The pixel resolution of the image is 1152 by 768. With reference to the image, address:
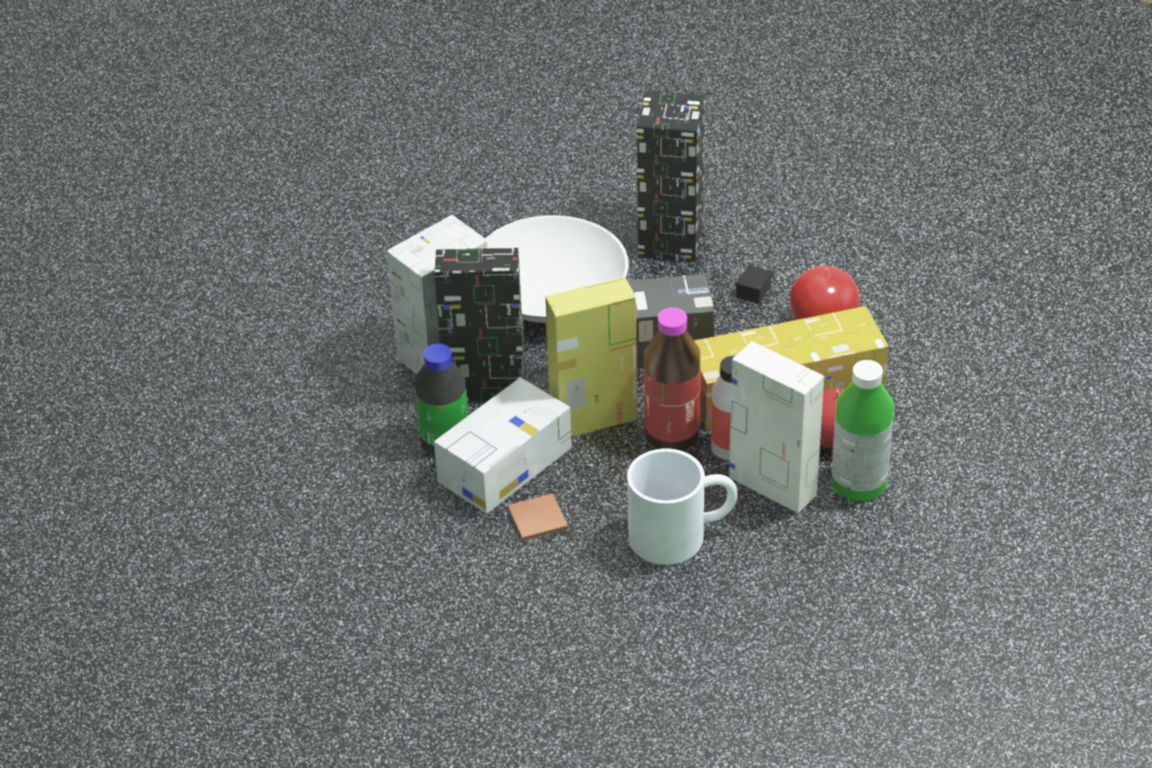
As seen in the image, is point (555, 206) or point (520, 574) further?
point (555, 206)

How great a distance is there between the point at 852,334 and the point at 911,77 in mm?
606

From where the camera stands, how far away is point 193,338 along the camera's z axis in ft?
9.185

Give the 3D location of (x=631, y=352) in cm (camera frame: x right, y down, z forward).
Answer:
(6.0, -3.4, 260.8)

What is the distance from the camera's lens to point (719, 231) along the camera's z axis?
9.585 ft

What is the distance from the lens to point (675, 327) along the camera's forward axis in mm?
2538

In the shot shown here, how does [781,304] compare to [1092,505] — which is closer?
[1092,505]

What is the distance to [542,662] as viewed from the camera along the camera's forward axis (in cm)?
242.0

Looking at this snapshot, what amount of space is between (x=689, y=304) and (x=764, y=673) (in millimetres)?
489

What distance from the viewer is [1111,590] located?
2.473 m

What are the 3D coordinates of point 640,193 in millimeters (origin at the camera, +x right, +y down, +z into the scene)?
(76, -224, 2820)

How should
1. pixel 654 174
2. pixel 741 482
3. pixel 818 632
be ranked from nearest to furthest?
pixel 818 632 < pixel 741 482 < pixel 654 174

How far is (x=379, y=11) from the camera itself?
3.294 m

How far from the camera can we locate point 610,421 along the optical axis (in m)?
2.666

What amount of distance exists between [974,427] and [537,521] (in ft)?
1.648

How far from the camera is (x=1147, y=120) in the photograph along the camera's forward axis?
10.062 ft

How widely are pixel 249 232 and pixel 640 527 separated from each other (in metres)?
0.731
